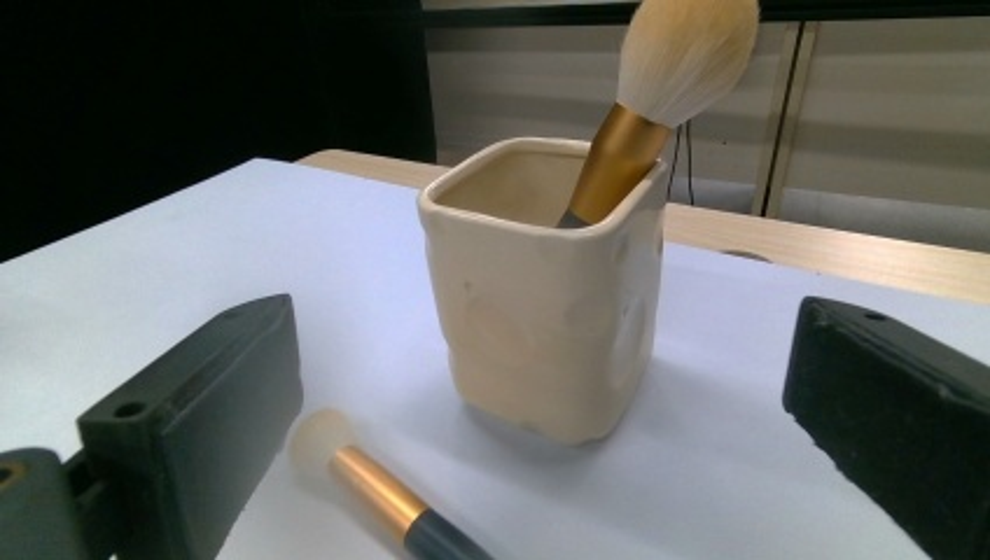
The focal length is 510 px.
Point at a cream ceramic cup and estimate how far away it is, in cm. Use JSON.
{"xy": [545, 290], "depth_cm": 17.3}
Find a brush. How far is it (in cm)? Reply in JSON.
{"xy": [689, 40], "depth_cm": 16.1}
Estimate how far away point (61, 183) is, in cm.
104.2
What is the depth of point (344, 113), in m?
1.39
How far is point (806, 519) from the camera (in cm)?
18.3
